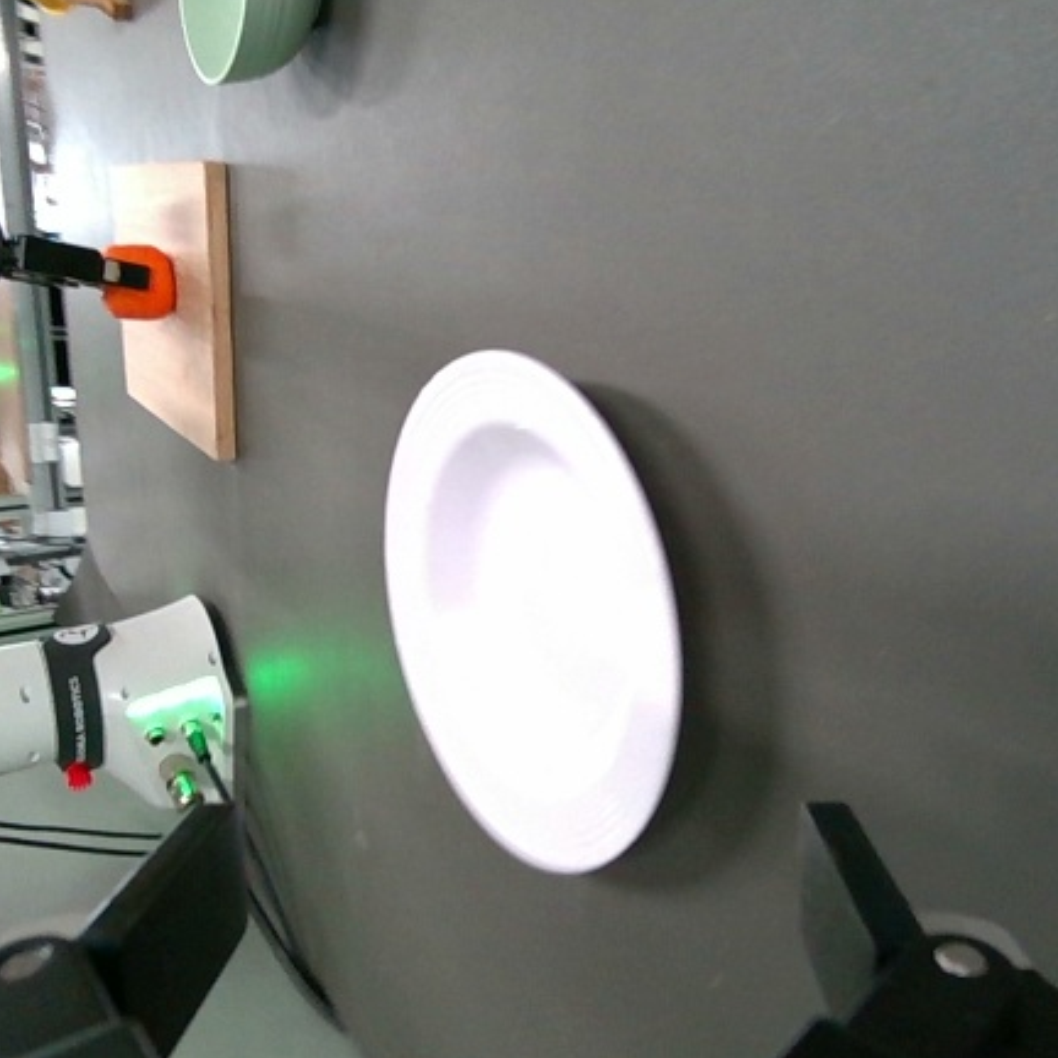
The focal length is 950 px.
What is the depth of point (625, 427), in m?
0.37
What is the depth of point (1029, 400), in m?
0.24
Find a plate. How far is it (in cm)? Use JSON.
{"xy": [535, 613], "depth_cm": 42.0}
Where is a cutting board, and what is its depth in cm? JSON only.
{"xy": [170, 204], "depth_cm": 79.6}
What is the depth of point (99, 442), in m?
1.23
